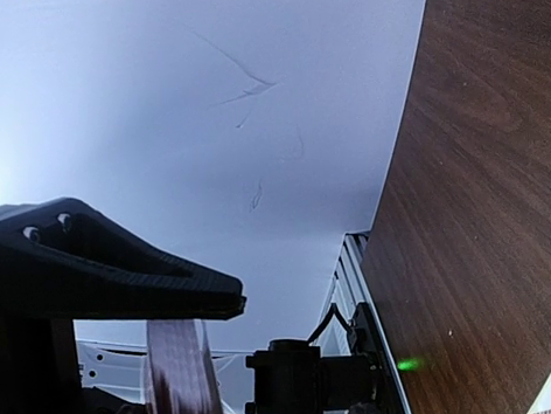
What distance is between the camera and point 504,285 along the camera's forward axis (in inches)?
9.26

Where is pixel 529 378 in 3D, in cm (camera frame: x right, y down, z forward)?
(16.0, 10.4, 19.7)

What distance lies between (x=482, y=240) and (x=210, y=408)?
0.834 feet

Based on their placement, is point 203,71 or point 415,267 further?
point 203,71

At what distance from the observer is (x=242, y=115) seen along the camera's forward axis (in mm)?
462

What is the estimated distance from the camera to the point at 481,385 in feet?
0.794

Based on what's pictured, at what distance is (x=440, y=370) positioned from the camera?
300 mm

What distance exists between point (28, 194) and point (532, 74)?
1.918ft

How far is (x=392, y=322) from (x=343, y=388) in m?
0.089

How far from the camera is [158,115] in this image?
1.475ft

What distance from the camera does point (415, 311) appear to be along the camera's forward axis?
35.9 cm

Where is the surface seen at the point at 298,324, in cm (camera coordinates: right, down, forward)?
(4.2, 20.8, 68.5)

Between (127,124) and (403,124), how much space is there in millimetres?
319

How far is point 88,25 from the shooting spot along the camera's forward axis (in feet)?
1.237

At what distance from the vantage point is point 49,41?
37.7cm

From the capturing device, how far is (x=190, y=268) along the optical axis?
0.120 meters

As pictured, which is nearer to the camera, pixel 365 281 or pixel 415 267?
pixel 415 267

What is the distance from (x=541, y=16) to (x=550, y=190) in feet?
0.360

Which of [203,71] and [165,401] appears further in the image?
[203,71]

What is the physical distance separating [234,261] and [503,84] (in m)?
0.444

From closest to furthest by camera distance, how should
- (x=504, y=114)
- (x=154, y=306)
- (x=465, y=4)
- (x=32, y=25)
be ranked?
(x=154, y=306) → (x=504, y=114) → (x=465, y=4) → (x=32, y=25)

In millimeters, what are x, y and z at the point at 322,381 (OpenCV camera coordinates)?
(52, 182, 387)

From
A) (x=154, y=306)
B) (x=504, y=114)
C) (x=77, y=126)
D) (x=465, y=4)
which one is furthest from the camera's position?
(x=77, y=126)
